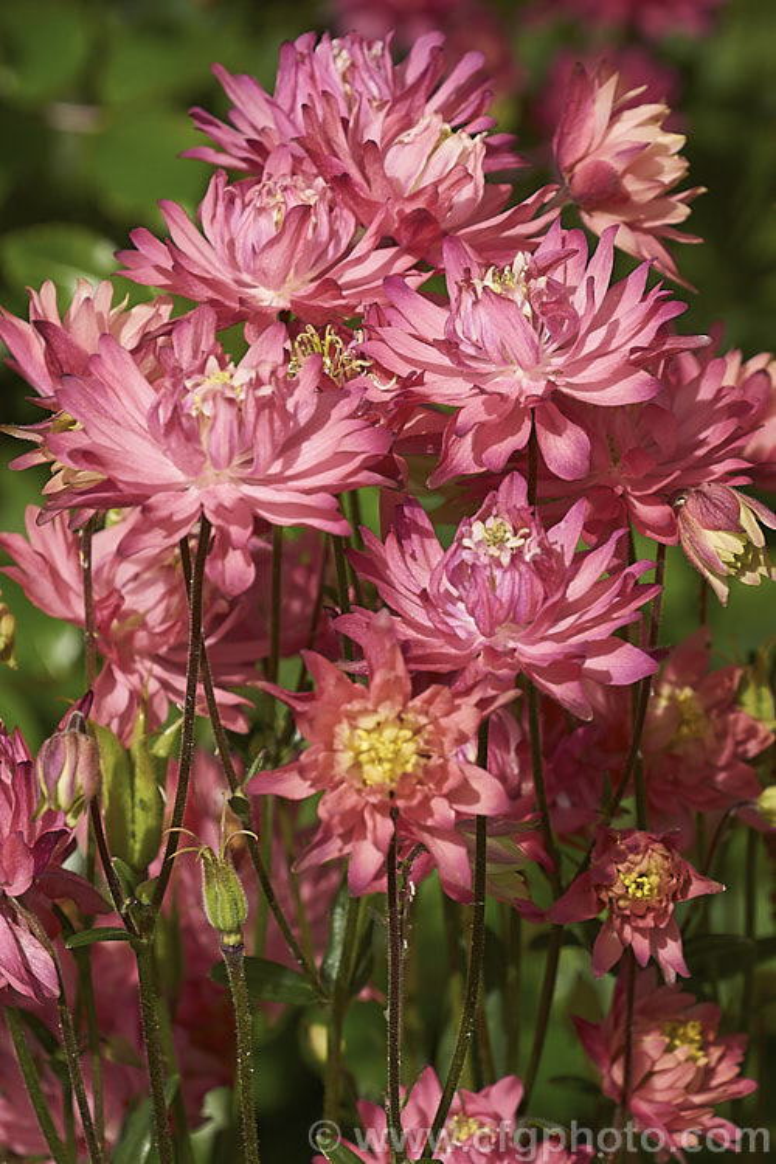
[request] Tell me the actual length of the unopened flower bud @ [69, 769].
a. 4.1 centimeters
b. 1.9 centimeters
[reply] b. 1.9 centimeters
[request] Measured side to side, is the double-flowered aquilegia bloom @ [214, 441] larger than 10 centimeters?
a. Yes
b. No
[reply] b. No
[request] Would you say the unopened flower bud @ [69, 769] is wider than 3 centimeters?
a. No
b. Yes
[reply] a. No
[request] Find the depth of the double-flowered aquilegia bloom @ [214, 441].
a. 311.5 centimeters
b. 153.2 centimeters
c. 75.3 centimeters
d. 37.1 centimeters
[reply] d. 37.1 centimeters
